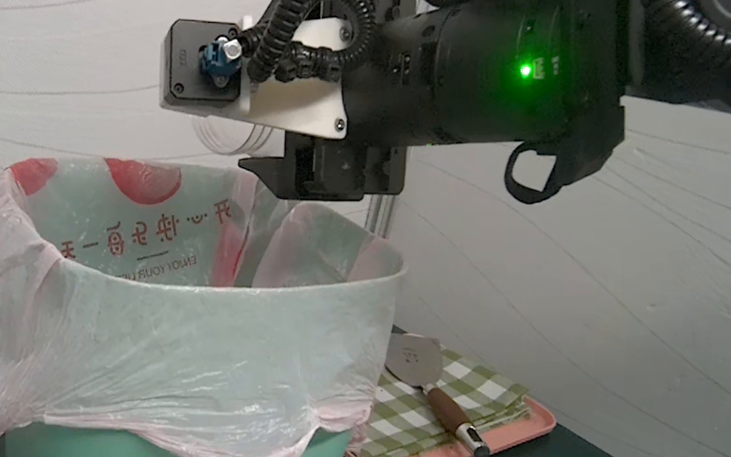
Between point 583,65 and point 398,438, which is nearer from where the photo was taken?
point 583,65

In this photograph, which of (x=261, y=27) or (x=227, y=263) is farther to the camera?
(x=227, y=263)

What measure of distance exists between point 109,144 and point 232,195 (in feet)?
0.973

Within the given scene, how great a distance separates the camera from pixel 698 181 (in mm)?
781

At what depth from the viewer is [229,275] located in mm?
420

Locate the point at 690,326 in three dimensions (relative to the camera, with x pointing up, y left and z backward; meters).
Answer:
(-0.103, -0.335, -0.784)

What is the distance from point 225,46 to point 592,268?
27.58 inches

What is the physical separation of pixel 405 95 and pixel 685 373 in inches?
25.06

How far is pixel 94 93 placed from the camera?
61.0 centimetres

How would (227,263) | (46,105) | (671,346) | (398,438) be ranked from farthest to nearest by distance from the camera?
(671,346)
(398,438)
(46,105)
(227,263)

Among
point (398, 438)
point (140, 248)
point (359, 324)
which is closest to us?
point (359, 324)

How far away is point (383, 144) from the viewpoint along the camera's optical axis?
29.2 cm

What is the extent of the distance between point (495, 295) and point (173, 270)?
2.013 ft

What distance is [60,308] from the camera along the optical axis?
9.23 inches

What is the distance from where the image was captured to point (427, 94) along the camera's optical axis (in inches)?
10.54

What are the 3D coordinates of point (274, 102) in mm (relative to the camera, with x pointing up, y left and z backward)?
(49, 40, -257)

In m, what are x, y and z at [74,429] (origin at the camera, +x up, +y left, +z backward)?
(-0.084, 0.129, -0.248)

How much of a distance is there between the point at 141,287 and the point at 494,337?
2.464 feet

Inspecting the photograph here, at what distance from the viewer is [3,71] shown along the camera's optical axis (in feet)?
1.746

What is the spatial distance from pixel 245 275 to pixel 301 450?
173 millimetres

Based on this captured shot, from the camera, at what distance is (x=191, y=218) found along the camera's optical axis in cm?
40.7

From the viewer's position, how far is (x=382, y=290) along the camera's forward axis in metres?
0.319

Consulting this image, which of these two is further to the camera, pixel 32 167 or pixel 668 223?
pixel 668 223
